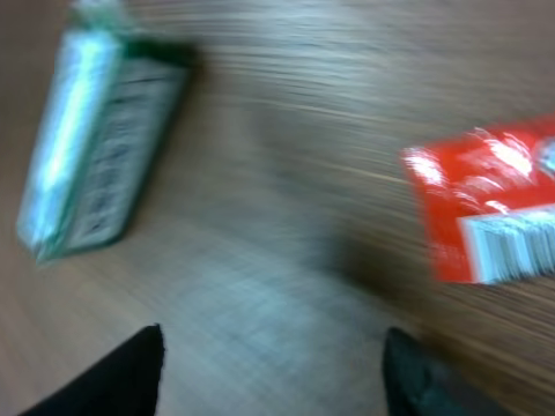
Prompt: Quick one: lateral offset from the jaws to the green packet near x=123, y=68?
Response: 49 millimetres left

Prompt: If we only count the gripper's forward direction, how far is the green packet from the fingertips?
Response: 57 millimetres

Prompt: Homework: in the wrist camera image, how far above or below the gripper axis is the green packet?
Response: 62 millimetres up

